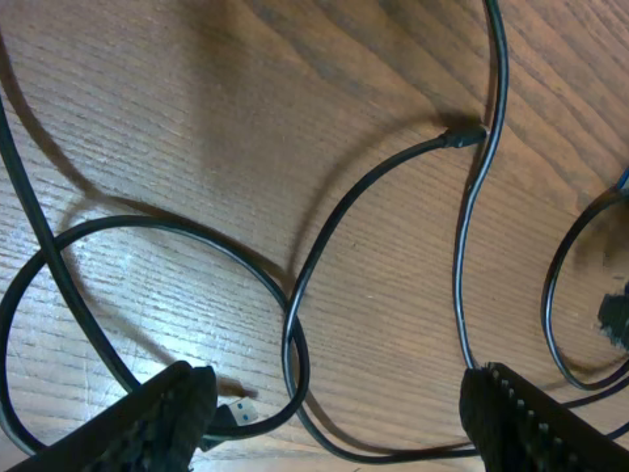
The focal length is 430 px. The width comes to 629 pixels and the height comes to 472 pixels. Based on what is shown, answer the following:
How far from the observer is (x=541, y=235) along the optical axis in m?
0.23

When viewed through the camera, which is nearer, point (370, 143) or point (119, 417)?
point (119, 417)

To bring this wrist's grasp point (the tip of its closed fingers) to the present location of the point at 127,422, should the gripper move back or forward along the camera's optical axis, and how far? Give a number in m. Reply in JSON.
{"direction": "back", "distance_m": 0.027}

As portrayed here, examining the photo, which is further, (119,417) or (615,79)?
(615,79)

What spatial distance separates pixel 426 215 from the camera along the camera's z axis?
0.683 feet

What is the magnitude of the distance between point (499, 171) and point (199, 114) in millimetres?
146

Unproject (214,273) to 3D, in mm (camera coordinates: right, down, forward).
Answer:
(-44, 16, 190)

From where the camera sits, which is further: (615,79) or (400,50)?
(615,79)

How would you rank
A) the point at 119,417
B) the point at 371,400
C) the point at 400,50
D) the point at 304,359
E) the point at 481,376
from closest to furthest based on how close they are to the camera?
the point at 119,417
the point at 481,376
the point at 400,50
the point at 304,359
the point at 371,400

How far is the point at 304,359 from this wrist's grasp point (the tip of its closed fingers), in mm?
119

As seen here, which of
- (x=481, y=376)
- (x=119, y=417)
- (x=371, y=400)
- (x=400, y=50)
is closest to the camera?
(x=119, y=417)

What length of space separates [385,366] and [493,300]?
0.07 meters

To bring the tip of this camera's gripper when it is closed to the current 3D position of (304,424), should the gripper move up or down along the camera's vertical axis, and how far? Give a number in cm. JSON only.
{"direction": "down", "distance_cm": 6.5}

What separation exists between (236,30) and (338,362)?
6.38 inches

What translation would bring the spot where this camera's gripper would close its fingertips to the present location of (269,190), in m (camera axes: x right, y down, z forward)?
(-0.024, -0.053, 0.089)

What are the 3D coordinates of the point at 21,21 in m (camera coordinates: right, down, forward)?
(-0.096, -0.071, 0.145)

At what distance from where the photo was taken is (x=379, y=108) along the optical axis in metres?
0.18

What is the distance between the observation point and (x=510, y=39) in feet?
0.62

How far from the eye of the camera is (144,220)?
0.570 feet

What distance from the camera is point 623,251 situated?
0.833ft

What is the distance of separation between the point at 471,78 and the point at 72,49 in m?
0.16

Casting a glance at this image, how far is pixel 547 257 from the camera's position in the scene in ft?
0.78

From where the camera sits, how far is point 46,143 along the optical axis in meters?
0.16

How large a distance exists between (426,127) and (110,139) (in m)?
0.13

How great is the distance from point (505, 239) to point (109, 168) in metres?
0.19

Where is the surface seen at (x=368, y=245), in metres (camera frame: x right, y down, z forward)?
(0.027, 0.005, 0.205)

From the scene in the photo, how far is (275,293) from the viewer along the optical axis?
0.20 m
